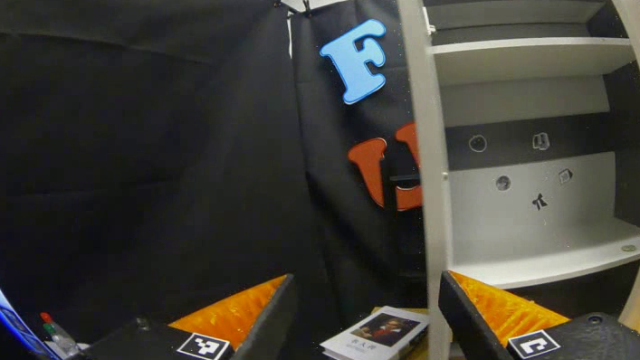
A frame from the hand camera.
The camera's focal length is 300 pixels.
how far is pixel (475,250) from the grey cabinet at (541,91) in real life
45.3 cm.
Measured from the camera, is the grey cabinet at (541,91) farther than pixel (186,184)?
Nope.
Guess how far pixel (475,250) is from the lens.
57.5 cm.
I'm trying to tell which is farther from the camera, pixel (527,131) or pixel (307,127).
Pixel (307,127).
